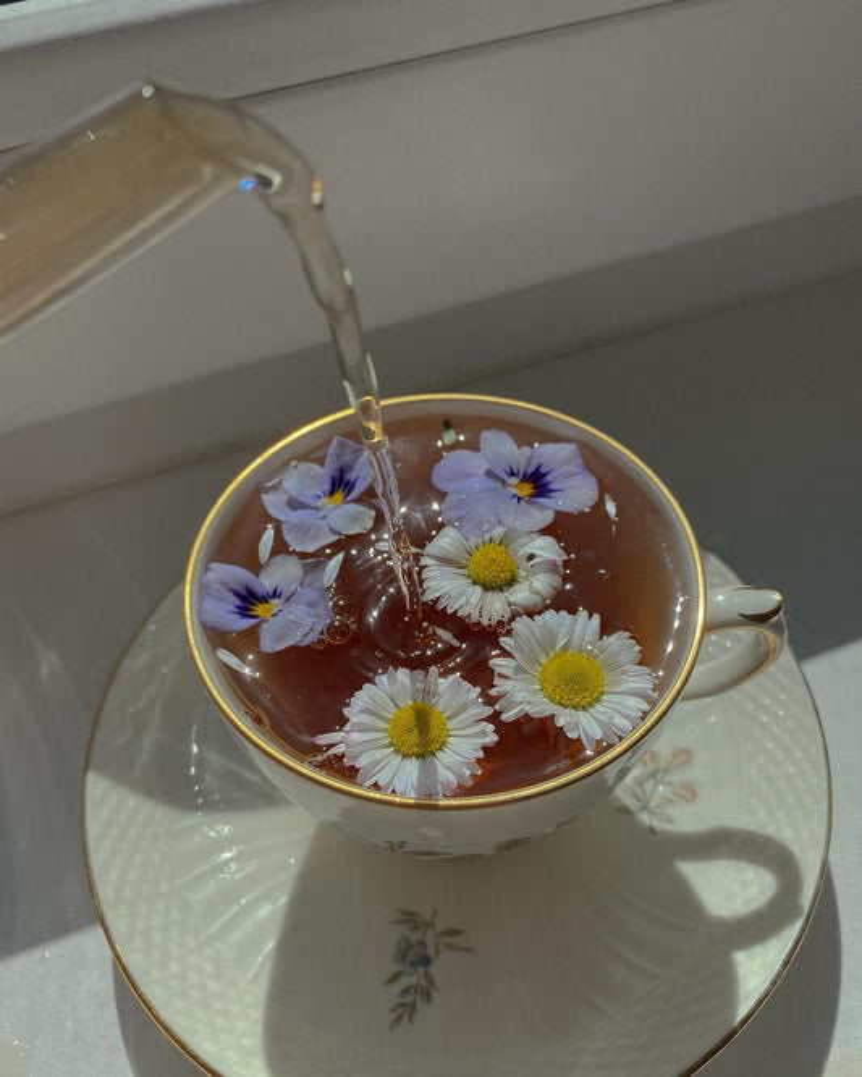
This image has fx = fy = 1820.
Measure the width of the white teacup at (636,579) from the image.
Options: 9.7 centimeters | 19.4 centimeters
9.7 centimeters
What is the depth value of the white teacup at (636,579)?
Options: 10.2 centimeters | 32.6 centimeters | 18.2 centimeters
32.6 centimeters
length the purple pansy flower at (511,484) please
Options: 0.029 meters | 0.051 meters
0.029 meters
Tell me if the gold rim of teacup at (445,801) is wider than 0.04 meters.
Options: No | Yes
Yes
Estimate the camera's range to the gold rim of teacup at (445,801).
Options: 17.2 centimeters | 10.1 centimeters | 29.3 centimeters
29.3 centimeters
